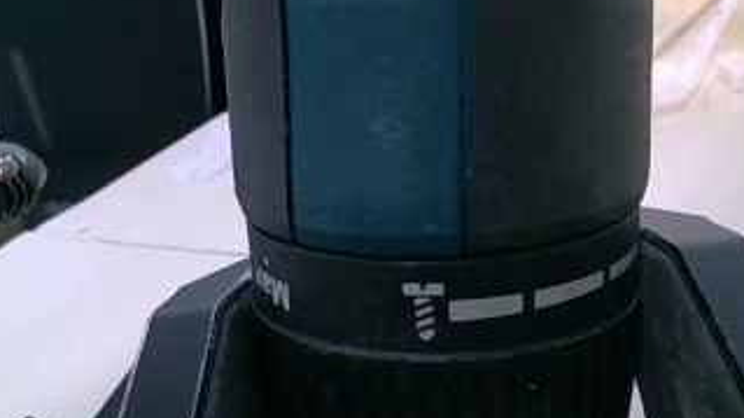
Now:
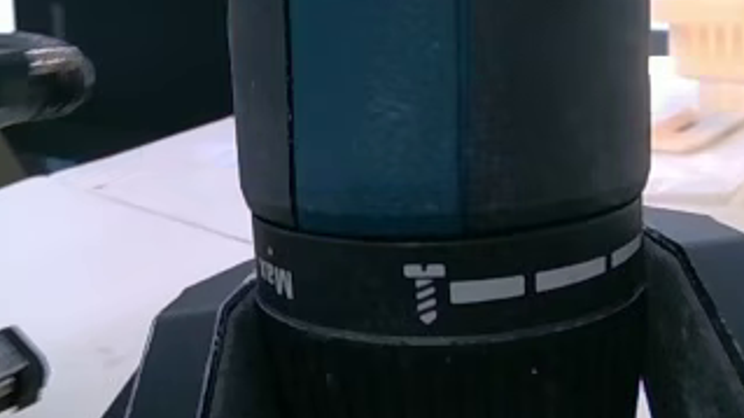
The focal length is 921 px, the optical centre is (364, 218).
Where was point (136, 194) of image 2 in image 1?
[121, 230]
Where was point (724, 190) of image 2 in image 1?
[678, 97]
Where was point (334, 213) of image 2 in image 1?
moved
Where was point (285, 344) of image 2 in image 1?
on the gripper
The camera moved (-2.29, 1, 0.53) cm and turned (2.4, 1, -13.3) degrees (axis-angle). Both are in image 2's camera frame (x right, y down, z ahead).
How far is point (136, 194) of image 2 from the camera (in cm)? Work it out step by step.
In image 1: (121, 230)
Lens distortion: small
Corrected for the turn = (121, 230) rotated by (-2.4, -1, 13.3) degrees = (103, 210)
Parallax in x = 103 − 136 = -33 px
Pixels from centre = 103 − 364 = -261 px
Depth = (focal length × move right − pixels from centre × move ahead) / parallax = (921 × (-2.29) − (-261) × 0.53) / (-33) = (-2109.09 − (-138.33)) / (-33) = -1970.76 / (-33) = 59.7 cm
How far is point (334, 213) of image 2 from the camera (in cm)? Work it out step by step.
In image 1: it moved, so can't triangulate
Estimated depth ≈ 7.3 cm
